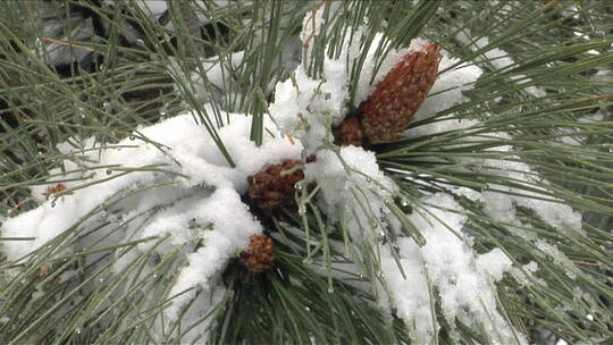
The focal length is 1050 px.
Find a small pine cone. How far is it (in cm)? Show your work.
Position in the image: (400, 95)
Endpoints: (368, 140), (436, 44)
Size in the image = sqrt((436 - 368)**2 + (140 - 44)**2) = 118 px
Physical size ~ 4.6 cm
Depth = focal length * physical size / size in the image = 1050 * 4.6 / 118 = 40.9 cm
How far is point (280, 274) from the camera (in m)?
0.427
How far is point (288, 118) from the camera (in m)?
0.401
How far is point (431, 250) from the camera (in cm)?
38.4
